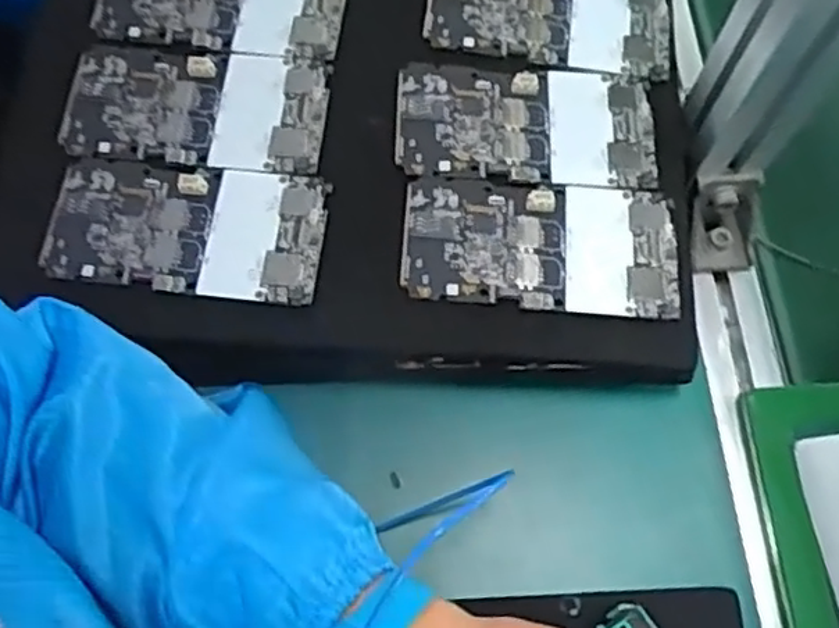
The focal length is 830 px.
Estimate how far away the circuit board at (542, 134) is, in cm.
42.2
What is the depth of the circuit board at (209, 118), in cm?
42.2
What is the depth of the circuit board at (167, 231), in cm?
39.8
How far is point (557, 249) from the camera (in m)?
0.396
